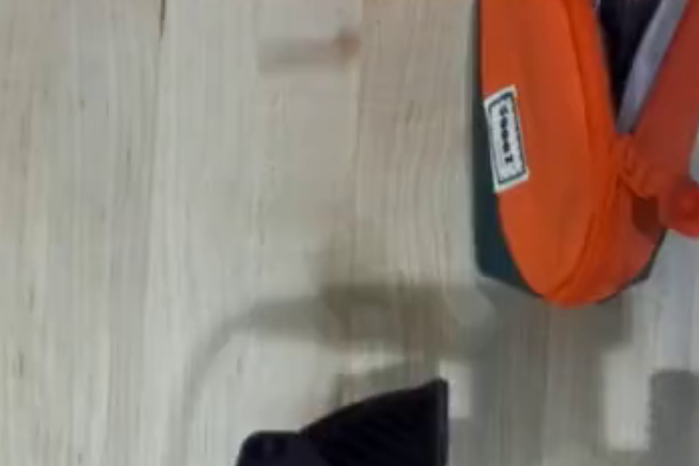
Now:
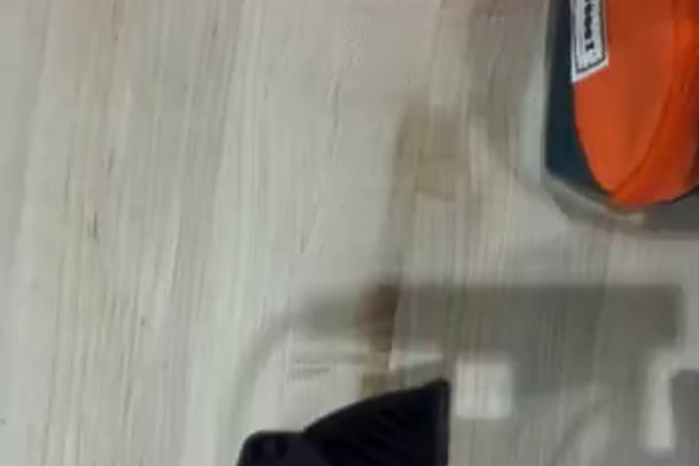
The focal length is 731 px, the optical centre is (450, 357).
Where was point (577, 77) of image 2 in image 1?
[499, 188]
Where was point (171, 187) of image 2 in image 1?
[97, 318]
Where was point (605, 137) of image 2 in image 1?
[533, 249]
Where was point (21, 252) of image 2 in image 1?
out of view
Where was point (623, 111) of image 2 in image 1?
[548, 226]
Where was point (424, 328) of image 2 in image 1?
hidden
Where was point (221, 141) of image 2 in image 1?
[145, 266]
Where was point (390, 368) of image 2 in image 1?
out of view
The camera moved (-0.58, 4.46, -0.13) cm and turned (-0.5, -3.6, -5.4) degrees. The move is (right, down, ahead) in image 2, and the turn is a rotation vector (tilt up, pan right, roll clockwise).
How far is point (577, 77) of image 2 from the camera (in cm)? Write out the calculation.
Match in image 1: (499, 188)
Lens distortion: small
With the camera's turn undone = (499, 188) rotated by (0.5, 3.6, 5.4) degrees = (562, 188)
Disparity in y = 188 - 77 = 111 px
Pixels from centre = 188 - 357 = -169 px
Depth = (focal length * move down - pixels from centre * move ahead) / disparity = (731 * 4.46 - (-169) * (-0.13)) / 111 = (3260.26 - 21.97) / 111 = 3238.29 / 111 = 29.2 cm
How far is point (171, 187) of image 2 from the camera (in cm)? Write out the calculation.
Match in image 1: (97, 318)
Lens distortion: small
With the camera's turn undone = (97, 318) rotated by (0.5, 3.6, 5.4) degrees = (157, 283)
Disparity in y = 283 - 187 = 96 px
Pixels from centre = 283 - 357 = -74 px
Depth = (focal length * move down - pixels from centre * move ahead) / disparity = (731 * 4.46 - (-74) * (-0.13)) / 96 = (3260.26 - 9.62) / 96 = 3250.64 / 96 = 33.9 cm
